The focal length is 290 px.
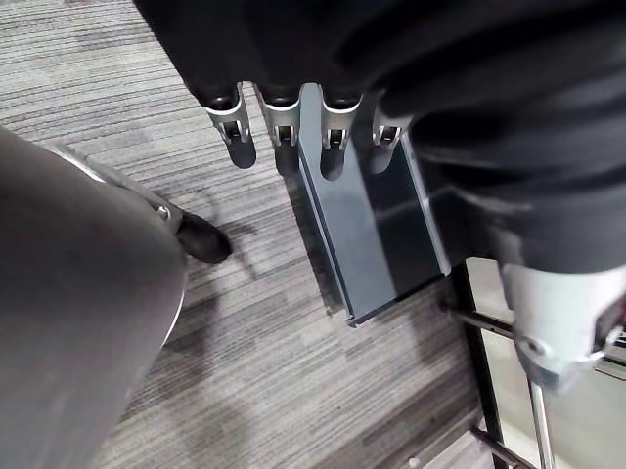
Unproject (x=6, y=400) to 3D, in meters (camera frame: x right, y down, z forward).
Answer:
(-0.088, 0.044, 0.081)

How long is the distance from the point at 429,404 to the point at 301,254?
1.800 feet

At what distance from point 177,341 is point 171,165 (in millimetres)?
316

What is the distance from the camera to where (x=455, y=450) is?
32.97 inches

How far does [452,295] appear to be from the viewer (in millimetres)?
801

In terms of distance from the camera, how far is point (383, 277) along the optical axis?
0.539 metres

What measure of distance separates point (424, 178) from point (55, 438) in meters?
0.567

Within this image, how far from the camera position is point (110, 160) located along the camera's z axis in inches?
18.98

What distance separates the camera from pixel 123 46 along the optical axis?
1.580 ft

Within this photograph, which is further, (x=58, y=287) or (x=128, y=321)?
(x=128, y=321)

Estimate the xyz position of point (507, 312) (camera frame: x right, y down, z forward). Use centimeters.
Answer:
(41.2, 15.5, 66.2)

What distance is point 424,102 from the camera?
6.6 centimetres

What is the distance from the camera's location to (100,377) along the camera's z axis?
12.8cm

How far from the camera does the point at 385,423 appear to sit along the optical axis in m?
0.737

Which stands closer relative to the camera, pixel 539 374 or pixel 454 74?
pixel 454 74

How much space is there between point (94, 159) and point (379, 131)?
52.4cm

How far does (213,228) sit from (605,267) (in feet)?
1.787

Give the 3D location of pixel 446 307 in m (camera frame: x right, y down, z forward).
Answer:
(0.334, 0.173, 0.795)

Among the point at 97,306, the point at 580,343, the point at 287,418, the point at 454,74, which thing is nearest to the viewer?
the point at 454,74

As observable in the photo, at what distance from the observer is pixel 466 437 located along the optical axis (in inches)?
33.62

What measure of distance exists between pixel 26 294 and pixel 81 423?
6.3 cm

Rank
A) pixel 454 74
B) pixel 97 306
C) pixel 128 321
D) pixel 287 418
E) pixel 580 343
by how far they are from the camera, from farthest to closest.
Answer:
pixel 287 418
pixel 128 321
pixel 97 306
pixel 580 343
pixel 454 74

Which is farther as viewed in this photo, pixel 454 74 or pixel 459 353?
pixel 459 353
